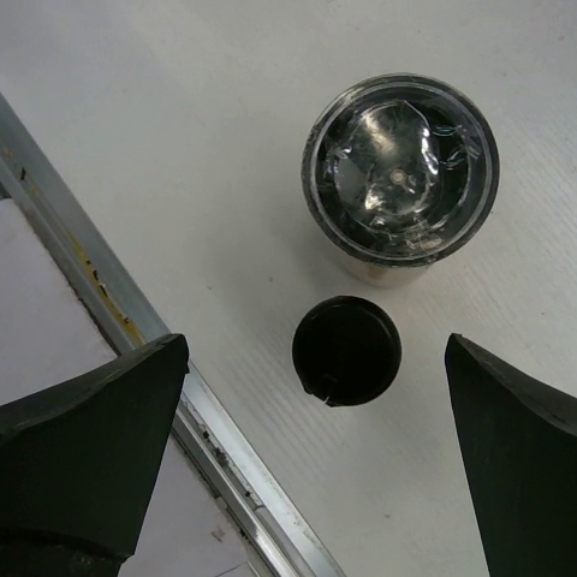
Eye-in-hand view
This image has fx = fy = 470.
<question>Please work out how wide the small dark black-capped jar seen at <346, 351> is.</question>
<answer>Around 4.0 centimeters across.</answer>
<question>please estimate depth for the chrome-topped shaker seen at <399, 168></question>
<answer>14.7 centimeters from the camera.</answer>
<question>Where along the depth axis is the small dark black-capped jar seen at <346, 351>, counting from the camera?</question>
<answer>About 17.2 centimeters.</answer>
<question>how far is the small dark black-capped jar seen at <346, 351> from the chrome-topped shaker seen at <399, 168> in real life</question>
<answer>Best guess: 6.7 centimeters.</answer>
